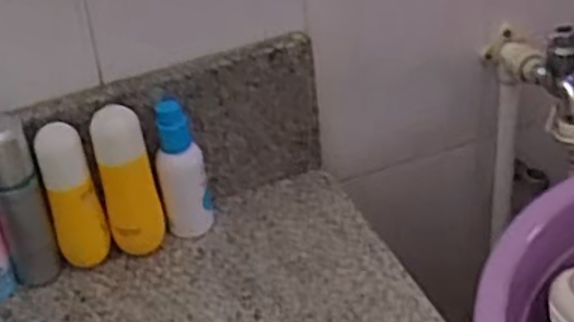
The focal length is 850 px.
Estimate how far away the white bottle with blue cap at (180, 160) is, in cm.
78.2
